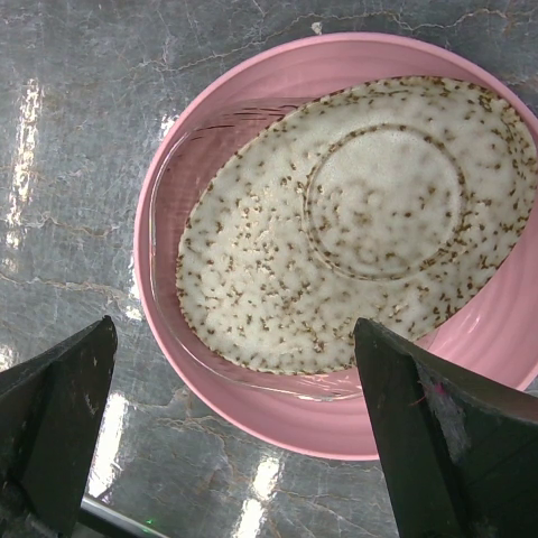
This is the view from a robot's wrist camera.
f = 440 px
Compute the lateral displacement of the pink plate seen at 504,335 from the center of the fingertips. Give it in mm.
127 to the right
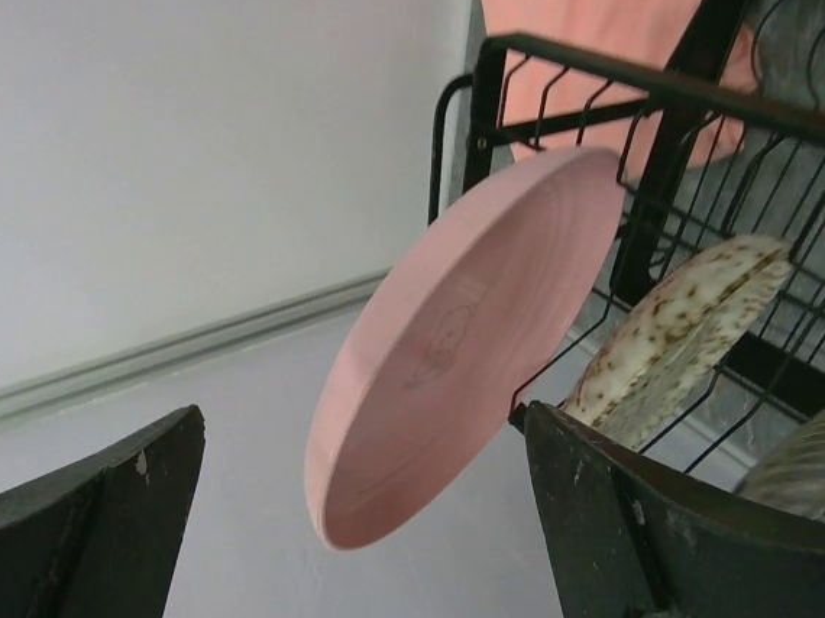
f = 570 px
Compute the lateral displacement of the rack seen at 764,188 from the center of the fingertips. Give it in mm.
284 to the right
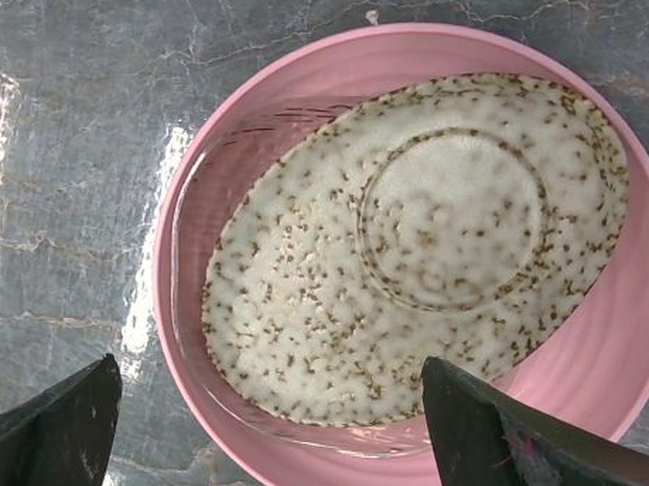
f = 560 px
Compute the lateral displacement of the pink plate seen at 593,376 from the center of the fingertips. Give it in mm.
128 to the right
